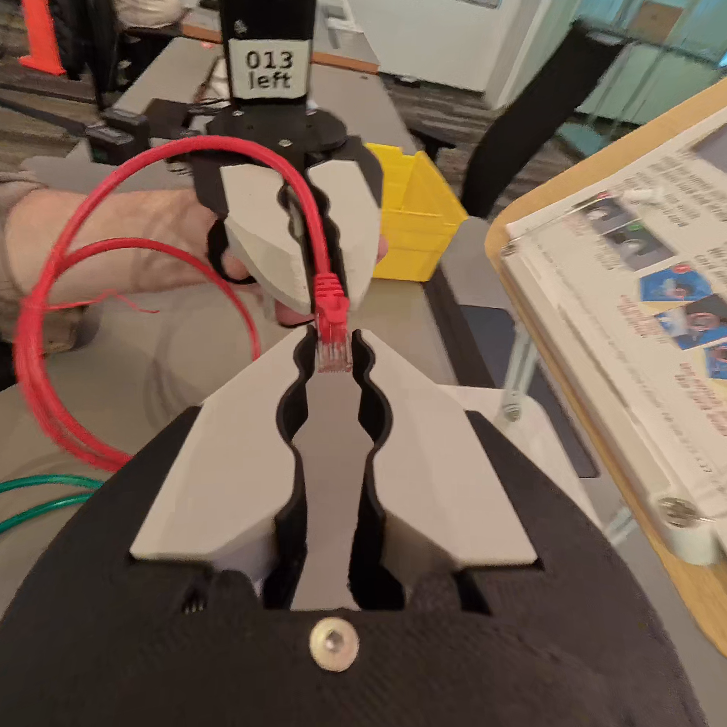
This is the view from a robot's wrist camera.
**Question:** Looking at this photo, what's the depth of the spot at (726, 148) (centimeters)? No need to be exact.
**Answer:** 27 cm.

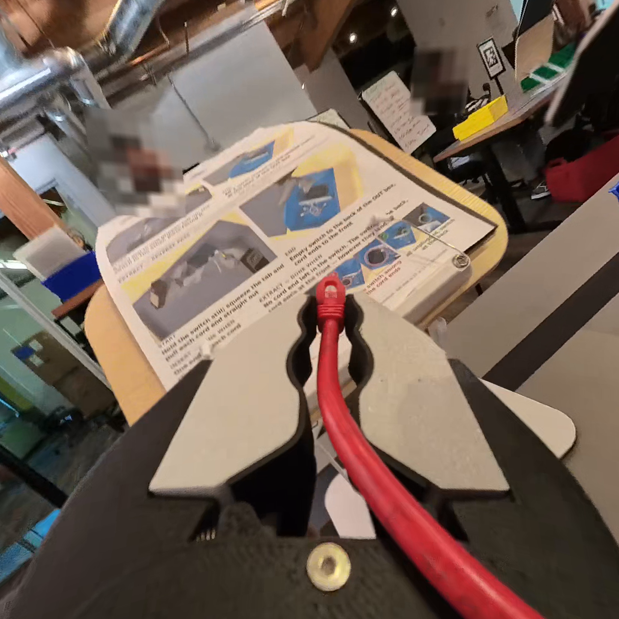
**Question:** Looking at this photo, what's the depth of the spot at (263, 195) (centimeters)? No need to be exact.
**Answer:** 35 cm.

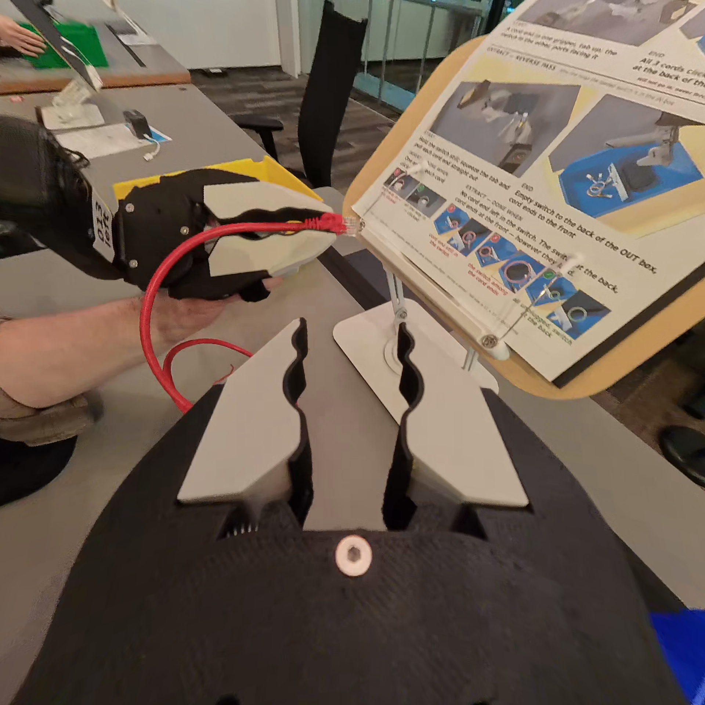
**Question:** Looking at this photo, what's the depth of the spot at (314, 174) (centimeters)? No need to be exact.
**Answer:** 117 cm.

